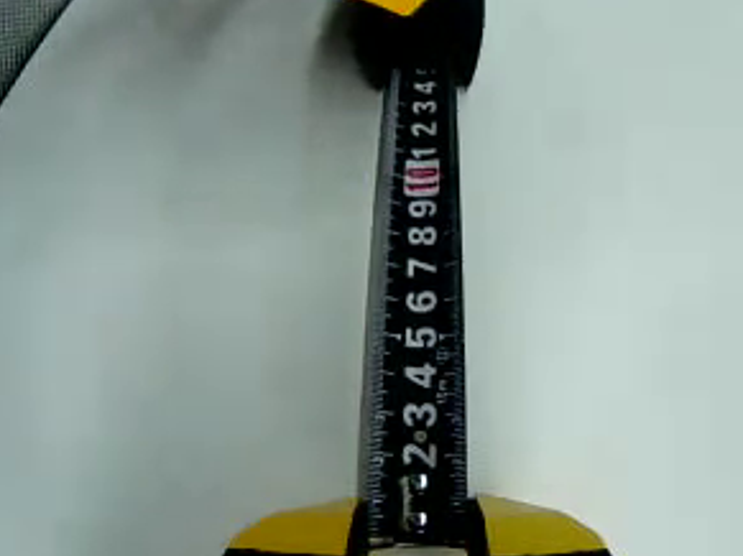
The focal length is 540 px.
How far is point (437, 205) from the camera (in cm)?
15.1
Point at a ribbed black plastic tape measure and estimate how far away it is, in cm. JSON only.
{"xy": [414, 417], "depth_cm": 12.0}
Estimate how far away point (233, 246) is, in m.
0.169
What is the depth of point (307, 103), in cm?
19.8
